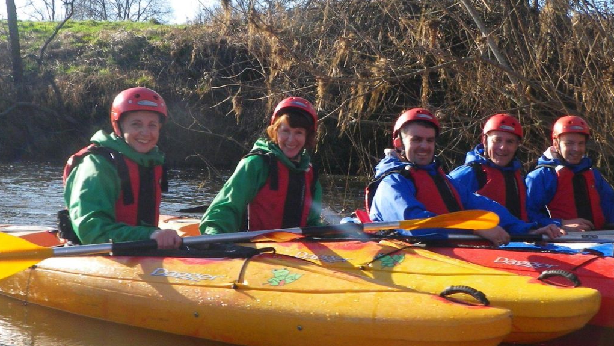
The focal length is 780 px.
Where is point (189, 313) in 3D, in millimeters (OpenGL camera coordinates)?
(-610, -730, -4082)

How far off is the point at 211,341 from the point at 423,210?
1.48m

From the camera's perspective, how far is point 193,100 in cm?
1580

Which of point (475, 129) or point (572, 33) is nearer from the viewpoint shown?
point (572, 33)

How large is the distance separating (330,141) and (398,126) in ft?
26.0

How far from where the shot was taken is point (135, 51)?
18364mm

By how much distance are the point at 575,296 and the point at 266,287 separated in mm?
1509

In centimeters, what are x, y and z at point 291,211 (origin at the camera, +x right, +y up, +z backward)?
(-10, -24, -490)

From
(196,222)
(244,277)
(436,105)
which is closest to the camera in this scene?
(244,277)

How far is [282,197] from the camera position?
4.84 metres

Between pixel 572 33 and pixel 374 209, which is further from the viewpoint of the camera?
pixel 572 33

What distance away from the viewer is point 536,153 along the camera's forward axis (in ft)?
26.2

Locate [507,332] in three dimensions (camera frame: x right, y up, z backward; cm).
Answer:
(89, -71, -342)

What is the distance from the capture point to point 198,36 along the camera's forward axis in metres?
16.0

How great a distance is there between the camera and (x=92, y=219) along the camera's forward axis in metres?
4.37

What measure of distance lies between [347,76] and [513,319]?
4.04 meters

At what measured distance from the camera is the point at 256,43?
28.3 feet

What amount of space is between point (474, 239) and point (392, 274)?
91 cm

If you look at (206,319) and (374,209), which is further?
(374,209)

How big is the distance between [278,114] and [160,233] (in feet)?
3.35

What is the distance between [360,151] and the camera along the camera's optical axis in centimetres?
918

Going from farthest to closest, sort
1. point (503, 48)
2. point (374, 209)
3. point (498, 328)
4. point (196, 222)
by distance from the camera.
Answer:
point (503, 48) > point (196, 222) > point (374, 209) > point (498, 328)

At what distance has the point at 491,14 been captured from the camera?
7.68 m
